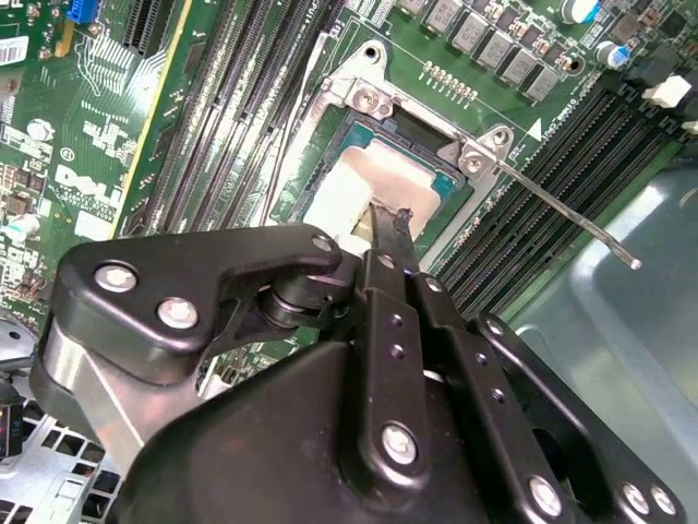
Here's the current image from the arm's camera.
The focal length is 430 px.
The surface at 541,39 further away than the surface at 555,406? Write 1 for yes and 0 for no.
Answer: 1
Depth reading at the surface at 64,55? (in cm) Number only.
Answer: 13.8
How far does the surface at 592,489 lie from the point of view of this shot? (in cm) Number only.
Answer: 8.4
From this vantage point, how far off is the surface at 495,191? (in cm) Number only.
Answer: 17.0
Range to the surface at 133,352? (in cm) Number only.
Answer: 6.5
